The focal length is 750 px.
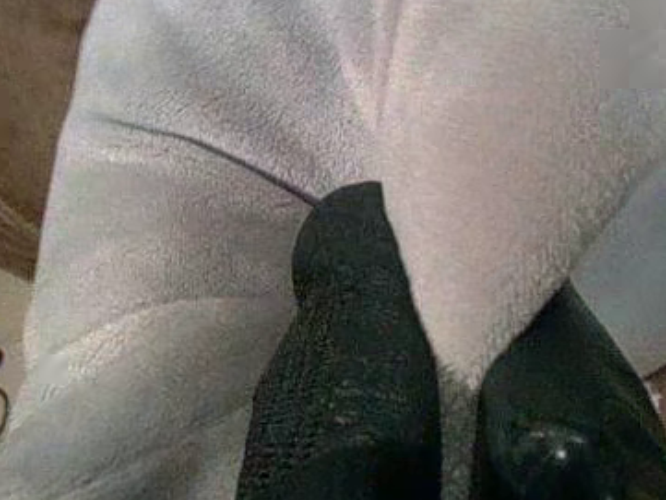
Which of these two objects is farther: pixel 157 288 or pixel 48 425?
pixel 157 288

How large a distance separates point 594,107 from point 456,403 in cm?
2.8

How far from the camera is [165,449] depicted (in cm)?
9.0

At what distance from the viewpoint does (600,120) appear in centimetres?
6.3

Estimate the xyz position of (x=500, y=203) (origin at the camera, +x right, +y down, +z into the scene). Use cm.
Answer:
(1.4, -0.4, 6.4)

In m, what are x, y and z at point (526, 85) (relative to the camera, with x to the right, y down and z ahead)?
(0.017, -0.015, 0.066)

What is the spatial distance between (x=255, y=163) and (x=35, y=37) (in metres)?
0.466

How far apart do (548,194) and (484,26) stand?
0.021 meters

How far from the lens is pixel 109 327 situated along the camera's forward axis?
104 mm

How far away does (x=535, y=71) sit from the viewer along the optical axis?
66 mm

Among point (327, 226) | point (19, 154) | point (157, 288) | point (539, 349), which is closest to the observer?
point (539, 349)

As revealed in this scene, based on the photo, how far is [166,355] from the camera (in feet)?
0.326

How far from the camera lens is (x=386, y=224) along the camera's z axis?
0.076m

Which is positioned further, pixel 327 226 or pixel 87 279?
pixel 87 279

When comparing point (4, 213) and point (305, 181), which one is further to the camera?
point (4, 213)

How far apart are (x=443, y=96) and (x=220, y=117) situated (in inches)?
2.07

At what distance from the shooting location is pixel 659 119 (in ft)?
0.209

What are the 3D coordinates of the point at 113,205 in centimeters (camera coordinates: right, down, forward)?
(-3.5, -0.7, 12.0)

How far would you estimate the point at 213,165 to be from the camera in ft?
0.388

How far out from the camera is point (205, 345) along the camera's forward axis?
0.337 ft

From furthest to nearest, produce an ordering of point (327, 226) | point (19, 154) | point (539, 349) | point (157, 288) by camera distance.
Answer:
point (19, 154)
point (157, 288)
point (327, 226)
point (539, 349)
